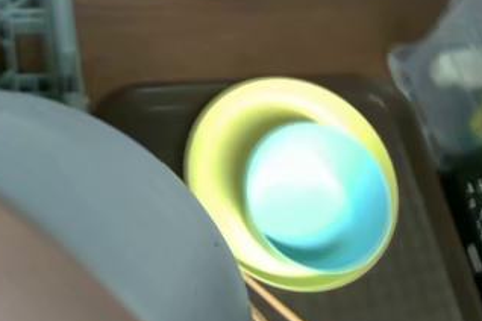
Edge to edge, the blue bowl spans 5 in.
